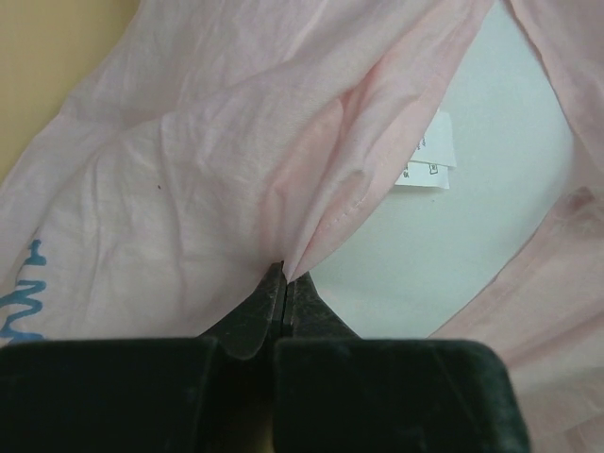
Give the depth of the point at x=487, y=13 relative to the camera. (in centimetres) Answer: Approximately 18.5 centimetres
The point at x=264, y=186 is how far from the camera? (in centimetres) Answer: Approximately 13.8 centimetres
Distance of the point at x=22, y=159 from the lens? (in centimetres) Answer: Approximately 22.3 centimetres
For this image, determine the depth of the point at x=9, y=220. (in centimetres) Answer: Approximately 21.0 centimetres
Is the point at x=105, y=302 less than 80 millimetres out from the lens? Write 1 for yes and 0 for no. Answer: 0
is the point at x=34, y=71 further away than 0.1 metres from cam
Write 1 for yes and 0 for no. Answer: 1
